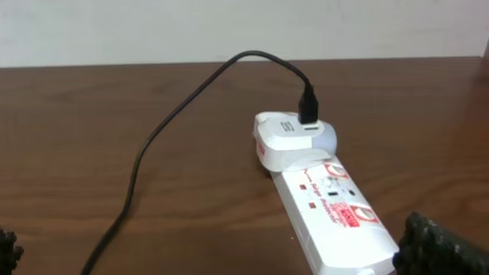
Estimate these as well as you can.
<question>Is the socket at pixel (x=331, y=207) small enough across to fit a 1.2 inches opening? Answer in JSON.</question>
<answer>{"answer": false}</answer>
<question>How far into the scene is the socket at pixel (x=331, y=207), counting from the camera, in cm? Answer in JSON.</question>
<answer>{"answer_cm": 31.0}</answer>
